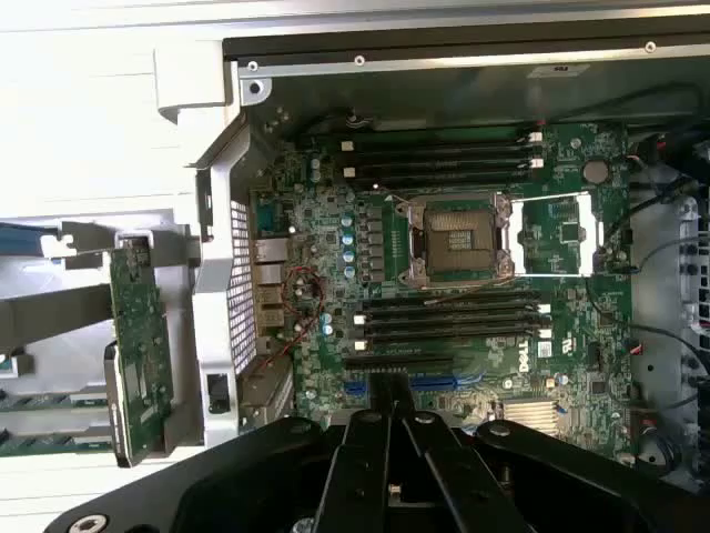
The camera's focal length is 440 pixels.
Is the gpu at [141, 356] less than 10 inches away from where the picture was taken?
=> No.
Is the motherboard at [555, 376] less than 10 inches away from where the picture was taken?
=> No.
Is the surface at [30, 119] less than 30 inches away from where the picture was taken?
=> Yes.
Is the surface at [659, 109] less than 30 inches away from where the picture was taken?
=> Yes.
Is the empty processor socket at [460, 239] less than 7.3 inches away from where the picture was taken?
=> No.
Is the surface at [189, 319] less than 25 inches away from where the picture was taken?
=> Yes.
